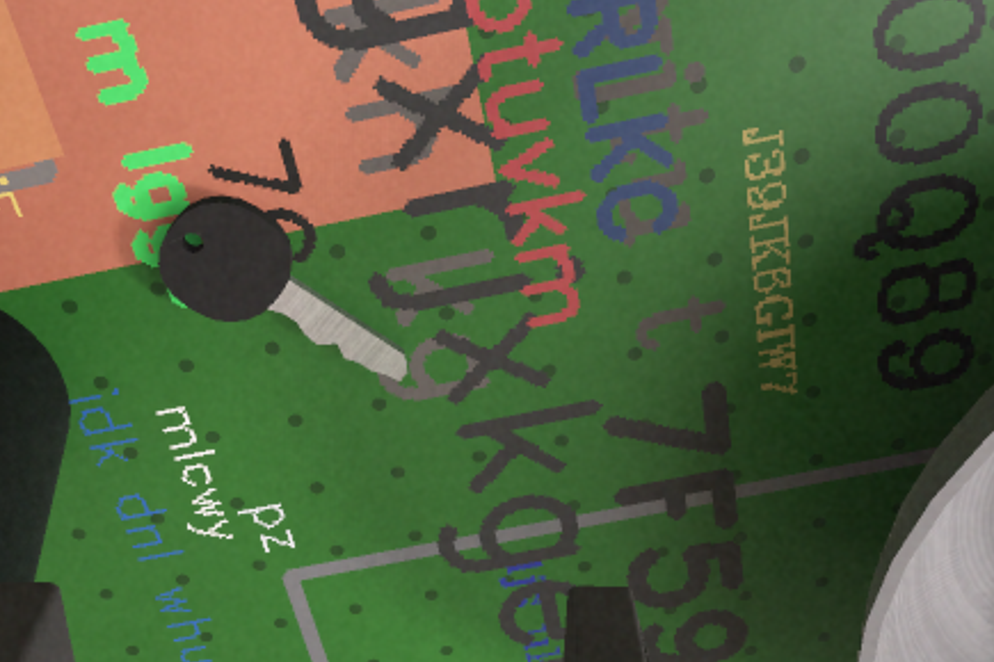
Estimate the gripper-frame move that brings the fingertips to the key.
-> Left by 19mm, up by 13mm and forward by 83mm.
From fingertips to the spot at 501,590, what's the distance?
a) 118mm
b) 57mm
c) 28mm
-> a)
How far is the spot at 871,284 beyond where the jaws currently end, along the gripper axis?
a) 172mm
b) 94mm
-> b)
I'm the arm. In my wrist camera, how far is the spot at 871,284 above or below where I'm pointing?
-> Up by 8mm.
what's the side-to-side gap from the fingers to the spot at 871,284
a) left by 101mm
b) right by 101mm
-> b)
